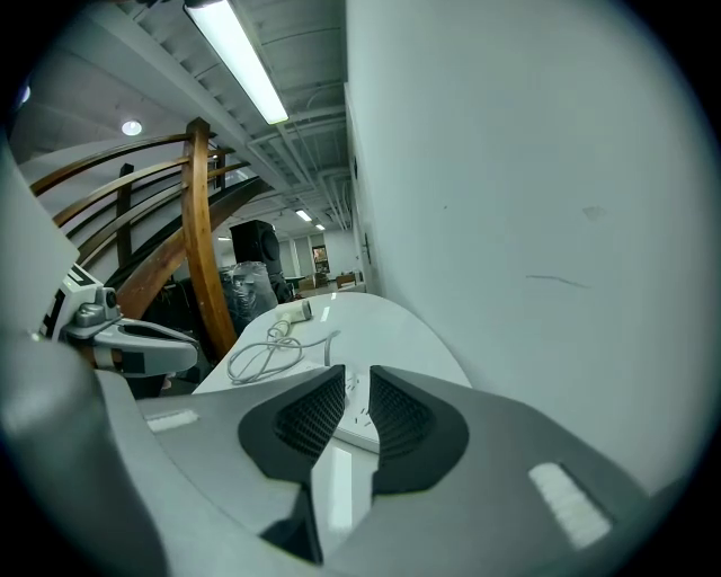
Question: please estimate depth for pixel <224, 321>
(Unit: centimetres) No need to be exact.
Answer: Approximately 107 cm.

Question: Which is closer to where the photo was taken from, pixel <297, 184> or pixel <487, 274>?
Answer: Pixel <487, 274> is nearer the lens.

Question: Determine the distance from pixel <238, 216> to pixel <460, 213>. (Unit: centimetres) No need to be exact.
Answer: That's roughly 464 cm.

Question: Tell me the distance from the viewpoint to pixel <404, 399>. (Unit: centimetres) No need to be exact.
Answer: I'd say 7 cm.

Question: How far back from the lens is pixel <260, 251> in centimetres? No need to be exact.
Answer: Around 216 cm.

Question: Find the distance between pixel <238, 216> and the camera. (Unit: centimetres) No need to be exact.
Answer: Looks like 344 cm.

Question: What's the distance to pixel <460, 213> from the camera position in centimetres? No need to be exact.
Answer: Around 20 cm.

